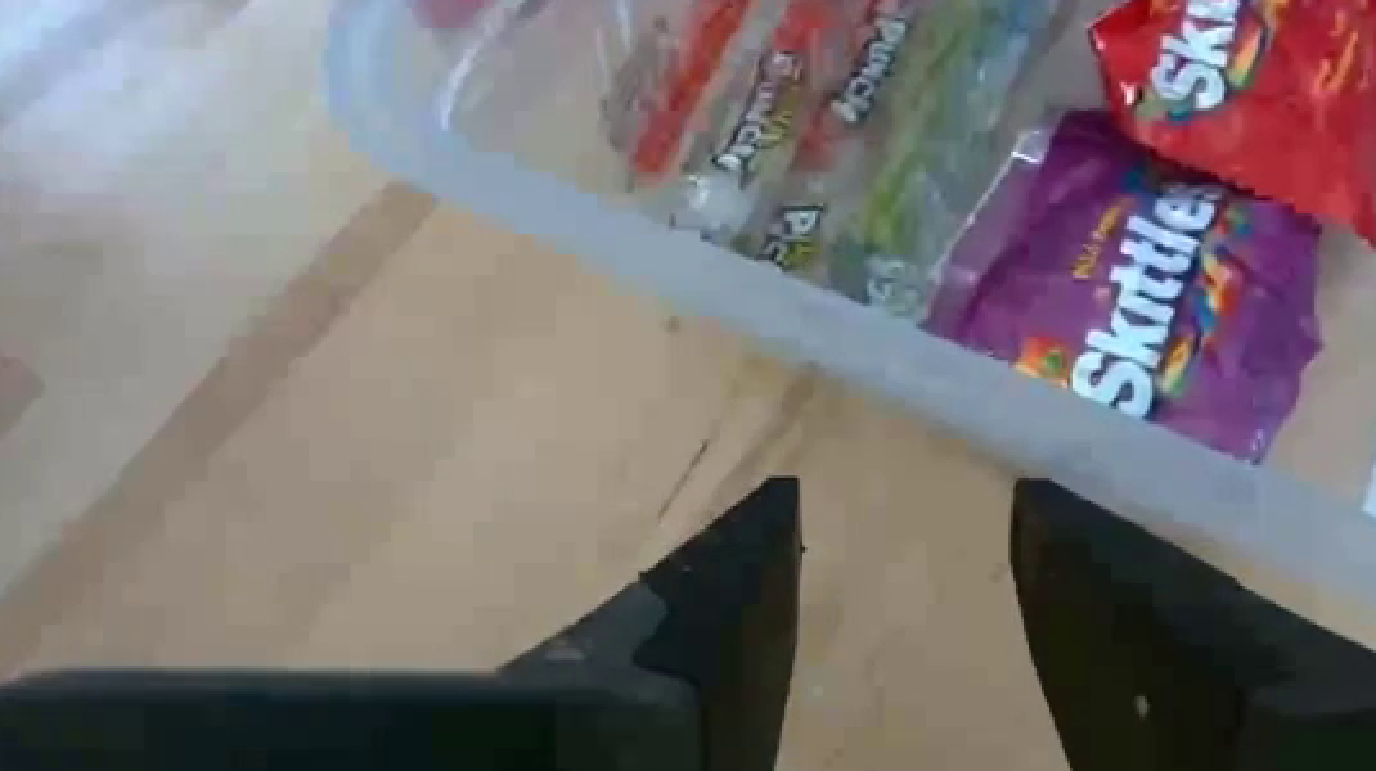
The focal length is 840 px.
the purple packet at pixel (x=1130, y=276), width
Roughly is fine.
7 cm
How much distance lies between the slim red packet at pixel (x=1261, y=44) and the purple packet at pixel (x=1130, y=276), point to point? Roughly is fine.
5 cm
